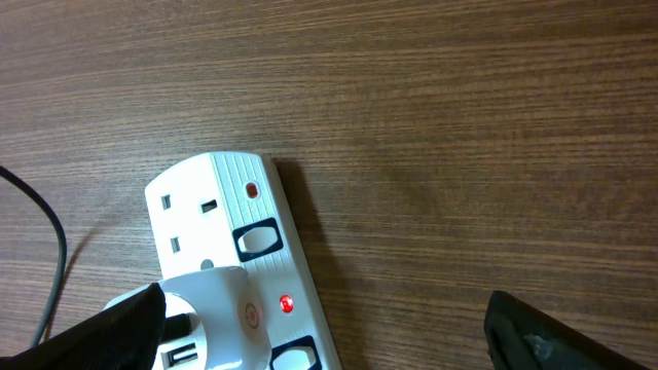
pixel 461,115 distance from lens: 15.7 cm.
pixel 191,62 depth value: 20.9 cm.
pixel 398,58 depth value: 17.0 cm.
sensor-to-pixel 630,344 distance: 12.6 cm.
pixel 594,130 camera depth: 14.0 cm.
